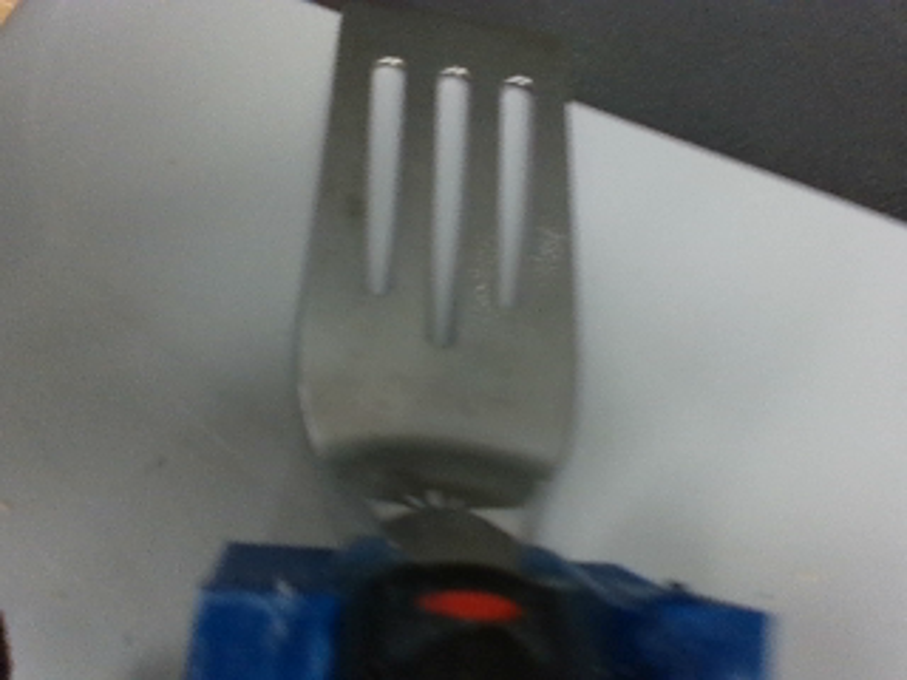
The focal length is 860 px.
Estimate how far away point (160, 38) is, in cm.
14.9
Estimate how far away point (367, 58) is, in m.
0.155
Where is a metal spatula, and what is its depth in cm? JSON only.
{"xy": [435, 389], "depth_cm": 12.9}
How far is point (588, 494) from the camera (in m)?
0.130
